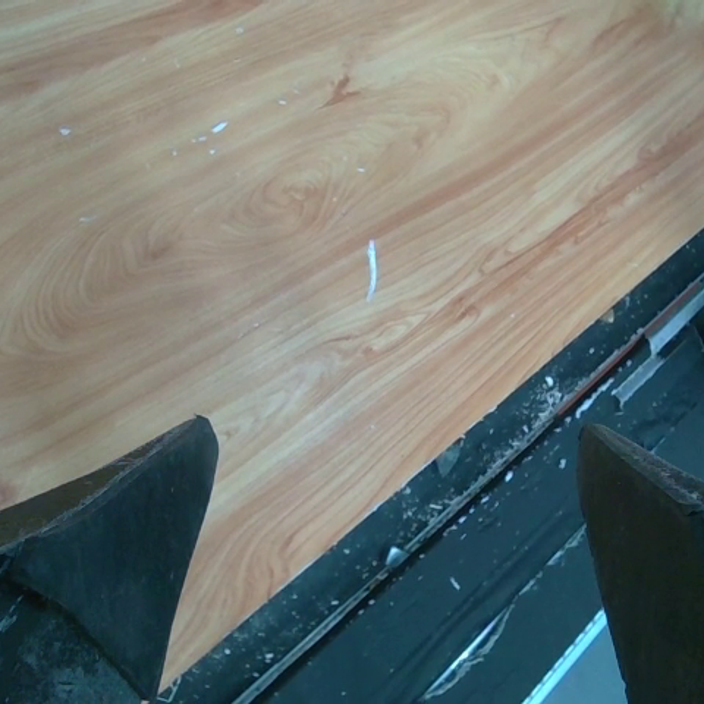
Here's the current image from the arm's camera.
**left or right of the jaws: the small white scrap at [371, 257]
(A) left (B) right**
(A) left

**Estimate how much forward motion is left before the fingertips draw level with the small white scrap at [371, 257].
(A) 7.3 inches (B) 3.9 inches**
(A) 7.3 inches

